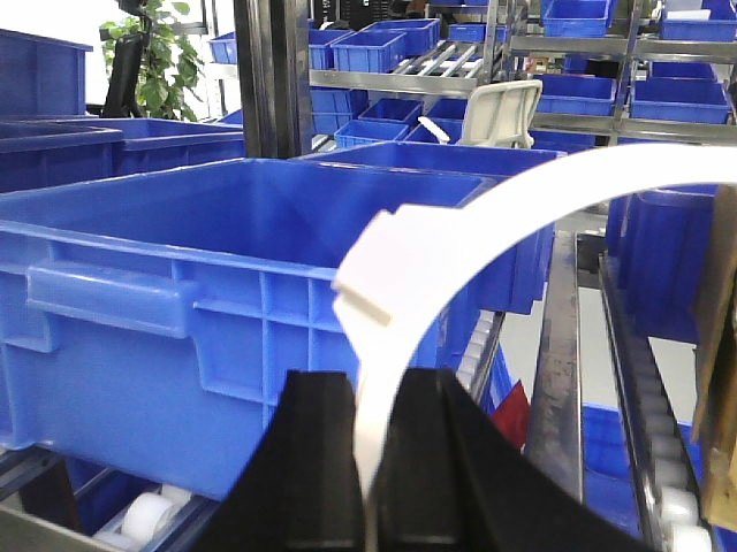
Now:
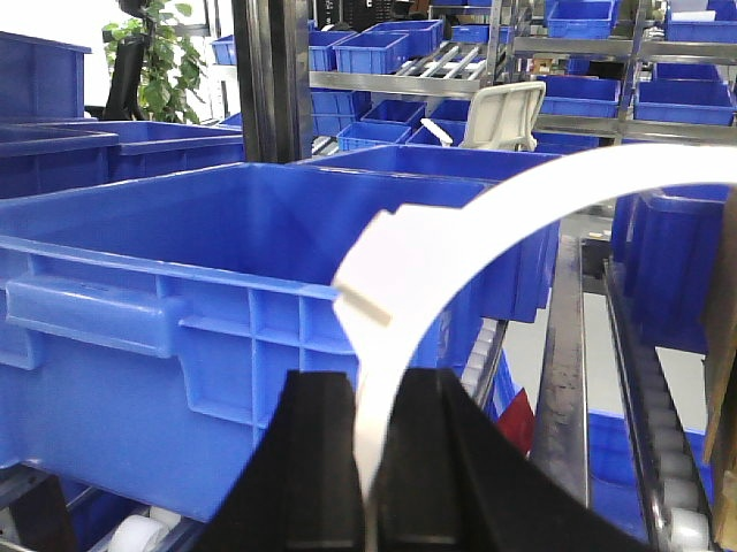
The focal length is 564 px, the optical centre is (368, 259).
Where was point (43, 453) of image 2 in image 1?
[58, 434]
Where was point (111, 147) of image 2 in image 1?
[115, 143]
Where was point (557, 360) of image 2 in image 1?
[553, 349]
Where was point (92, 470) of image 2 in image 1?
[107, 450]
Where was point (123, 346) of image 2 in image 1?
[140, 328]
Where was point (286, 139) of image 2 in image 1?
[286, 136]
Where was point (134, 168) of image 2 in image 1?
[137, 163]
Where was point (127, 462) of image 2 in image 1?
[141, 441]
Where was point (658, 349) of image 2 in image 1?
[650, 338]
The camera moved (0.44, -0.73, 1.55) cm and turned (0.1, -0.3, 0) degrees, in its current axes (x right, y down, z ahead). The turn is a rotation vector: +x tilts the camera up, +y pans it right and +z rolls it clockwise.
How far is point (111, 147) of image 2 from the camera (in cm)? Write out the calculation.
Same point in image 1: (115, 143)
Lens distortion: small
Corrected for the turn = (115, 143) rotated by (-0.1, 0.3, 0) degrees = (119, 144)
Parallax in x = 119 − 111 = 8 px, too small to triangulate
Depth ≈ 76.6 cm
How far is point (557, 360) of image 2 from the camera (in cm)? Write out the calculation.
Same point in image 1: (553, 349)
Lens distortion: small
Corrected for the turn = (553, 349) rotated by (-0.1, 0.3, 0) degrees = (556, 350)
Parallax in y = 350 − 360 = -10 px
Pixels from centre = 350 − 259 = 91 px
Depth = (focal length × move down − pixels from centre × move ahead) ÷ parallax = (564 × (-0.73) − 91 × 1.55) ÷ (-10) = (-411.72 − 141.05) ÷ (-10) = -552.77 ÷ (-10) = 55.3 cm
